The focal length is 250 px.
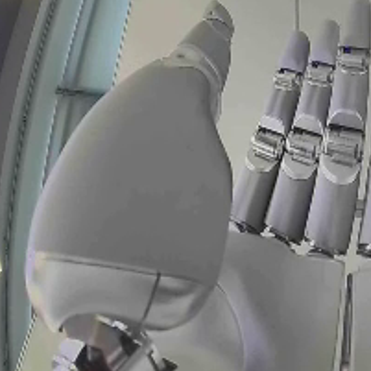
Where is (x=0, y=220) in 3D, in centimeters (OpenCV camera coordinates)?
(-119.8, 26.2, 145.7)

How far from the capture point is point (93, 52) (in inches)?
62.64

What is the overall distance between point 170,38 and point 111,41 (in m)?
0.687

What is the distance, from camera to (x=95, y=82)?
159.6cm

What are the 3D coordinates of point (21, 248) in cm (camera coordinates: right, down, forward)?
(-114.9, 42.2, 162.6)

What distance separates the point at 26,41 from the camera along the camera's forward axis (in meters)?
1.313

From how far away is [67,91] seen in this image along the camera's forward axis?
168.8 cm

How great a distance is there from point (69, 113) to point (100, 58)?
1.365 ft

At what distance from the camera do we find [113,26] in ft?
4.858

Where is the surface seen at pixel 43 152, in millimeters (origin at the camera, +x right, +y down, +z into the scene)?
(-1028, -136, 1687)

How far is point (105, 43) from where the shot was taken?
1.530 meters

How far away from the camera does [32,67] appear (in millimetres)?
1403

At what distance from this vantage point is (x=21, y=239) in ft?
5.321

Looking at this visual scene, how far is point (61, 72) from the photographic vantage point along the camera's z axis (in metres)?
1.653

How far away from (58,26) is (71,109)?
0.484 meters
